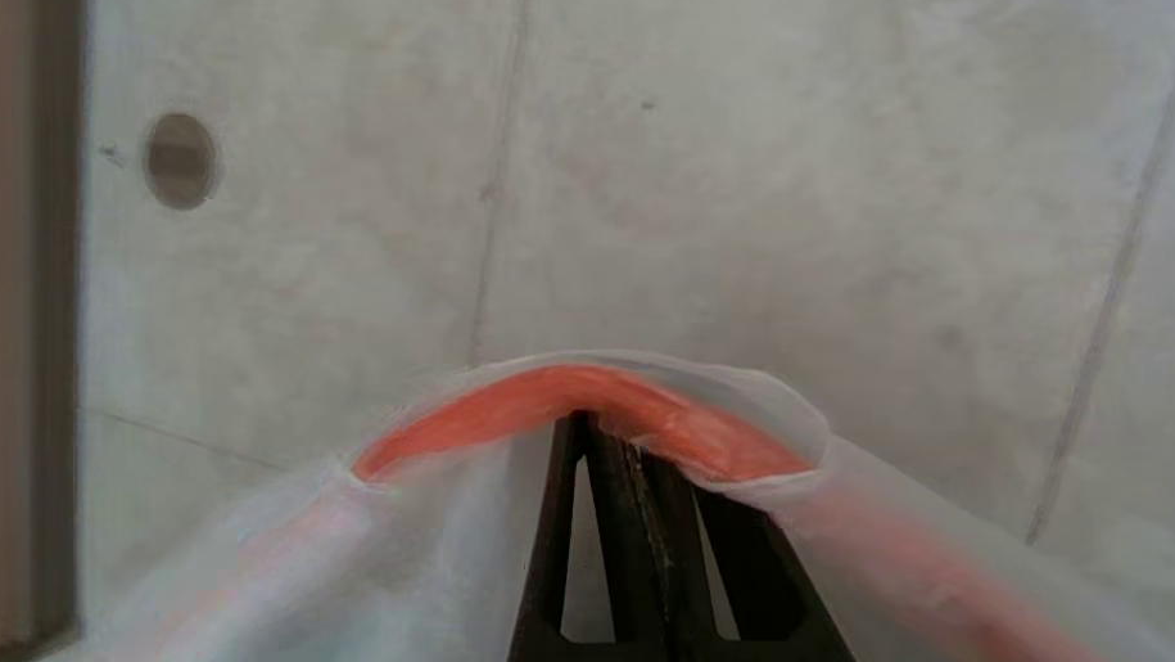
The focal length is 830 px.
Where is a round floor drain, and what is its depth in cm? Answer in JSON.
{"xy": [181, 153], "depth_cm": 53.4}
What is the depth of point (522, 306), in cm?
47.1
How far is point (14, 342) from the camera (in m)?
0.56
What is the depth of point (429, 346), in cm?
49.6
